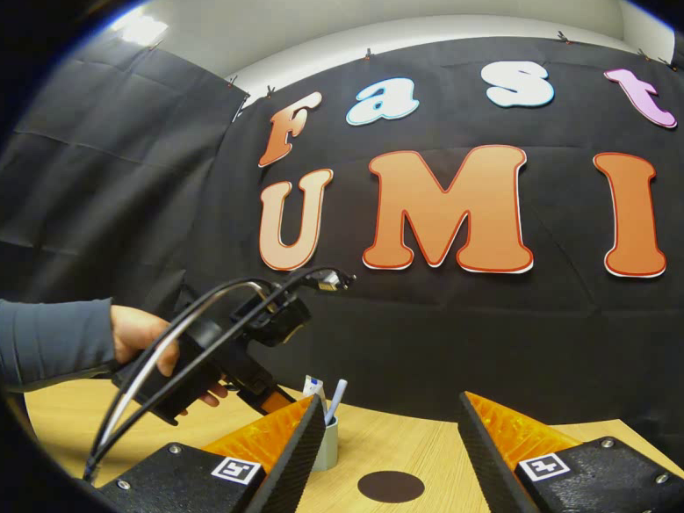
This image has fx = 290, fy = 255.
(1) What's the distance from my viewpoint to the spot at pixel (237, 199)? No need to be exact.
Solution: The spot at pixel (237, 199) sits about 934mm away.
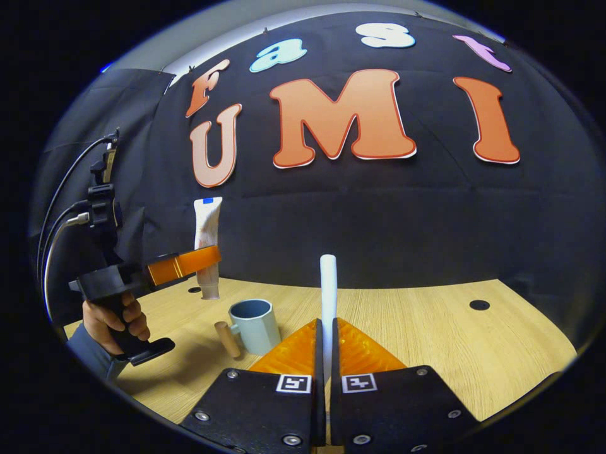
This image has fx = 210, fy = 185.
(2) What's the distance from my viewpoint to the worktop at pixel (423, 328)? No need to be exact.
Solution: The worktop at pixel (423, 328) sits about 307mm away.
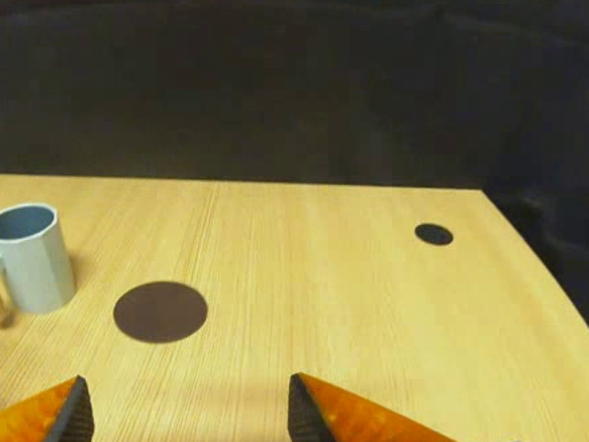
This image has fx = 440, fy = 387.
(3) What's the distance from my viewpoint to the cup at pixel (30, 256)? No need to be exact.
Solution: The cup at pixel (30, 256) sits about 336mm away.
